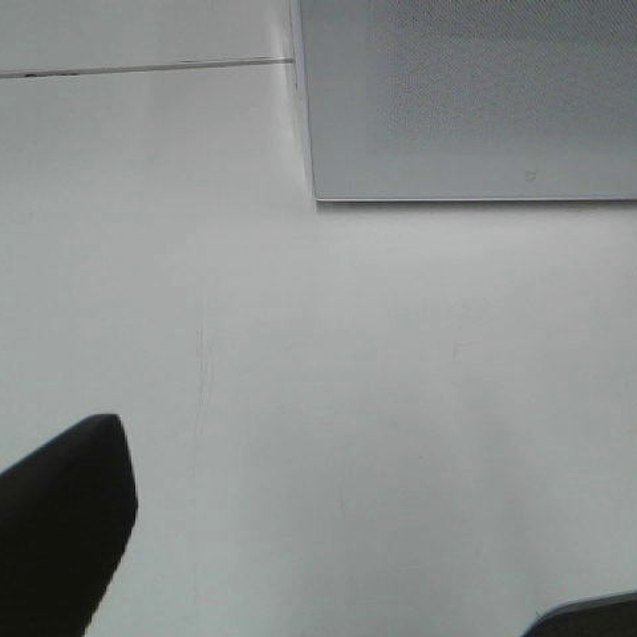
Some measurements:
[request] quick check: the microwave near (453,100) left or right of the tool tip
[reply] Right
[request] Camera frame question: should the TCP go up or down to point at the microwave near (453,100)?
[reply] Up
